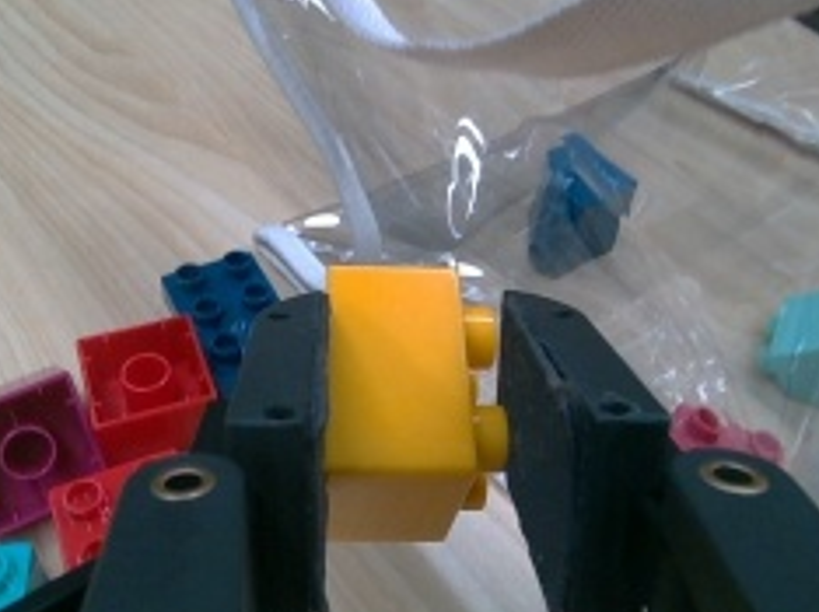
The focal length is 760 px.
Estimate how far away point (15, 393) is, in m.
0.184
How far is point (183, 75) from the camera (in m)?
0.354
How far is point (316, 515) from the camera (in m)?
0.075
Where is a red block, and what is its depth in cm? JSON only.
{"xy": [148, 382], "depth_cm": 20.9}
